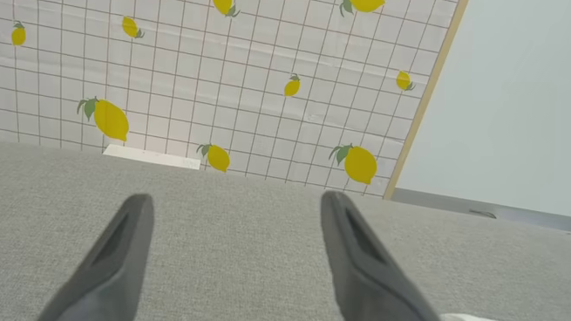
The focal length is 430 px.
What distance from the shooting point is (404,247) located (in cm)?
41.5

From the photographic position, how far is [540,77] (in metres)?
1.159

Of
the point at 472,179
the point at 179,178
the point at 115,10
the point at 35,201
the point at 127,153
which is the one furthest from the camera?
the point at 472,179

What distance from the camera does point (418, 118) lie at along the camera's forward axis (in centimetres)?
100.3

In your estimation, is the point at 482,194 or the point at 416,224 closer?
the point at 416,224

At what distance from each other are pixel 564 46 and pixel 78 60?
44.73 inches

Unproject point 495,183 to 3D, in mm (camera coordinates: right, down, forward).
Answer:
(577, 65, 1283)

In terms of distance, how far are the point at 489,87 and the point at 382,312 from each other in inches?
46.80

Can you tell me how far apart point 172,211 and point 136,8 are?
61.1 cm

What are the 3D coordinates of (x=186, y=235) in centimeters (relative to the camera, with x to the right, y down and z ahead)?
(-8.3, 6.3, 35.0)

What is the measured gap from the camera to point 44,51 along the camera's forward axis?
33.26 inches

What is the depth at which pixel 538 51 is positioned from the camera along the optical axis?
3.711 ft

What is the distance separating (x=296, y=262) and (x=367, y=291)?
265 millimetres

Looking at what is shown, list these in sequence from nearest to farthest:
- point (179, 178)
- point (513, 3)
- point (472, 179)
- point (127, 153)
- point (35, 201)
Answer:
1. point (35, 201)
2. point (179, 178)
3. point (127, 153)
4. point (513, 3)
5. point (472, 179)

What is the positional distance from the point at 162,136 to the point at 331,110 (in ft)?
1.259

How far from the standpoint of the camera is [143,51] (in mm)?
873

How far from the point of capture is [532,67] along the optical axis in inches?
45.15

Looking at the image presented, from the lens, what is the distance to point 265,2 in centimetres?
86.7

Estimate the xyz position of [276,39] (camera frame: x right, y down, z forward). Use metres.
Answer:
(-0.020, -0.250, 0.900)

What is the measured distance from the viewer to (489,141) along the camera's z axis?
4.005 feet

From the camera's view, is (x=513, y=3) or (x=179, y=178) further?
(x=513, y=3)

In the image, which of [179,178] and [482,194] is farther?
[482,194]

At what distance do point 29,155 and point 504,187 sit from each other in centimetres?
124.0
